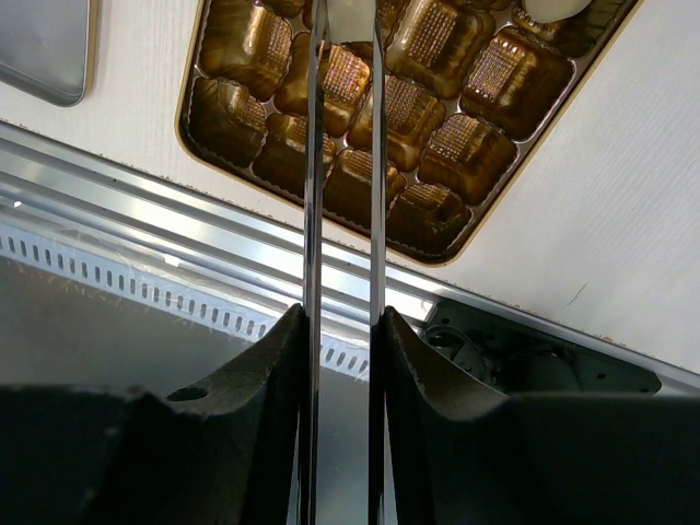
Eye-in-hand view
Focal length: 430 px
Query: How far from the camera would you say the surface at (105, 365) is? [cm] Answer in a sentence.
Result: In this image, the depth of the surface at (105, 365) is roughly 44.4 centimetres.
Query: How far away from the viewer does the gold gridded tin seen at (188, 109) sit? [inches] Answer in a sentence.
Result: The gold gridded tin seen at (188, 109) lies at roughly 9.3 inches from the camera.
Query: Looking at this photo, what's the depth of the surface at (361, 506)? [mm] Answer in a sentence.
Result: The camera is separated from the surface at (361, 506) by 511 millimetres.
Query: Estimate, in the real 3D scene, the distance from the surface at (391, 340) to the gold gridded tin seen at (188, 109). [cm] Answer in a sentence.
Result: Between the surface at (391, 340) and the gold gridded tin seen at (188, 109), the distance is 19.1 centimetres.
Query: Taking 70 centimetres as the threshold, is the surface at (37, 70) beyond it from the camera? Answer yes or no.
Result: No.
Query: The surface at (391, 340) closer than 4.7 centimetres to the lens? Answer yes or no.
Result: No.
